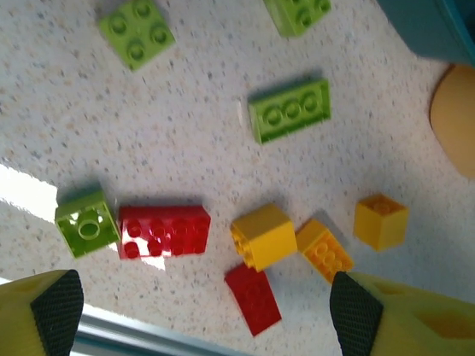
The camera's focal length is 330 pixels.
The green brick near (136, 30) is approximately 3.2 cm in width.
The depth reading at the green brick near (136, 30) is 18.1 cm.
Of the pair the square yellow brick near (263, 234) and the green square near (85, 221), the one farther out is the square yellow brick.
